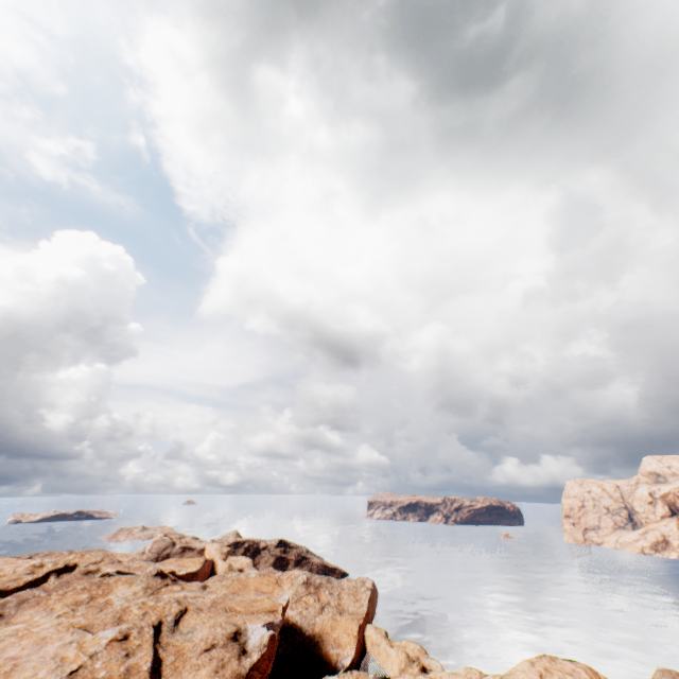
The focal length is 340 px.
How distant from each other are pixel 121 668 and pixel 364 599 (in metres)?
42.4

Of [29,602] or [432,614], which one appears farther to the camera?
[432,614]

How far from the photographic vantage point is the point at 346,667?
1850 inches

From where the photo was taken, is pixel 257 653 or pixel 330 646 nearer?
pixel 257 653

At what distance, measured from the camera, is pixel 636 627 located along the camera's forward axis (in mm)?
67688

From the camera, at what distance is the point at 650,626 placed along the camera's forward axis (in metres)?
68.3

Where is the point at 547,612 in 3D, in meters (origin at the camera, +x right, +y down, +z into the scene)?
(45.56, 59.70, 74.19)

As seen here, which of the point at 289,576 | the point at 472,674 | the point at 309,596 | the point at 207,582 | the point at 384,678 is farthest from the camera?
the point at 289,576

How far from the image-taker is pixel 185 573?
219 feet

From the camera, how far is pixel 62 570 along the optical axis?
61281 mm

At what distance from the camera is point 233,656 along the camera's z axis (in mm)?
31906

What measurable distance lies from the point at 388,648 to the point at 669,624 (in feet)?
217

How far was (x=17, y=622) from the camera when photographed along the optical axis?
38844 mm

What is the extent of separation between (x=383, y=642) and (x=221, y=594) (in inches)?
961

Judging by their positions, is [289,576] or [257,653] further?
[289,576]

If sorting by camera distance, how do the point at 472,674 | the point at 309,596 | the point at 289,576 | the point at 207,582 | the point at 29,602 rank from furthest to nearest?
1. the point at 289,576
2. the point at 309,596
3. the point at 207,582
4. the point at 472,674
5. the point at 29,602

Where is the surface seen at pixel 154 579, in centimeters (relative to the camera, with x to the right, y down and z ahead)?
(-2892, 3754, 5303)

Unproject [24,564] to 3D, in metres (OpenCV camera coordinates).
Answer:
(-59.36, 42.54, 64.06)

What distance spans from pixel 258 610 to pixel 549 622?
6352 cm

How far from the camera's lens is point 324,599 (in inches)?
2442

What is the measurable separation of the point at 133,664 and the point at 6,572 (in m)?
49.9

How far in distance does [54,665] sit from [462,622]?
6898 centimetres

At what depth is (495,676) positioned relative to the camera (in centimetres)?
4369
